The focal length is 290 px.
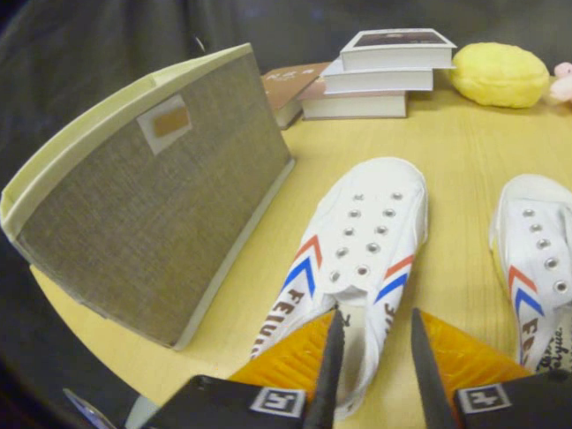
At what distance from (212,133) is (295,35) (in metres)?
0.808

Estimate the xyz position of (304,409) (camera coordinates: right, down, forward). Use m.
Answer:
(-0.001, 0.065, 0.067)

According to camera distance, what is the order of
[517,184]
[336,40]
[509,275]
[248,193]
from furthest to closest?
[336,40] > [248,193] > [517,184] > [509,275]

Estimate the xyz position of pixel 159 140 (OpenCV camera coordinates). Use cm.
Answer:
(-10.2, -6.1, 20.4)

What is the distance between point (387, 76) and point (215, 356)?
43.9cm

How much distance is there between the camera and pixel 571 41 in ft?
1.110

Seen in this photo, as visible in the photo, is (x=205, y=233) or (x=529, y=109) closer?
(x=205, y=233)

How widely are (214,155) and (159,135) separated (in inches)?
2.67

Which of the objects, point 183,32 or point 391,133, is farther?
point 183,32

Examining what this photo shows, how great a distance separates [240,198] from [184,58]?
96.6cm

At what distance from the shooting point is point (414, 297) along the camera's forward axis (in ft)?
0.615

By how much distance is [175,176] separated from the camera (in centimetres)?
22.7

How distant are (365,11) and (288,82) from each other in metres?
0.438

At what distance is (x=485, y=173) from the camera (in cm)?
25.5

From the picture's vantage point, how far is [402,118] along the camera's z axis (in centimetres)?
39.0

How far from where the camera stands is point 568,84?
247 millimetres

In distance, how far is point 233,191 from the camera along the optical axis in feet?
0.957

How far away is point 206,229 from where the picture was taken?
0.875ft

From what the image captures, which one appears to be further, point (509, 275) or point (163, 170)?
point (163, 170)

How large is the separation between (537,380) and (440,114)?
1.442ft

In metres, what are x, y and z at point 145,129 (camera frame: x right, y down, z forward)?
(-0.110, -0.067, 0.189)

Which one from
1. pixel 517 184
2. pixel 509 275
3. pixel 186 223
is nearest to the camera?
pixel 509 275

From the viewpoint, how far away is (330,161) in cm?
35.2
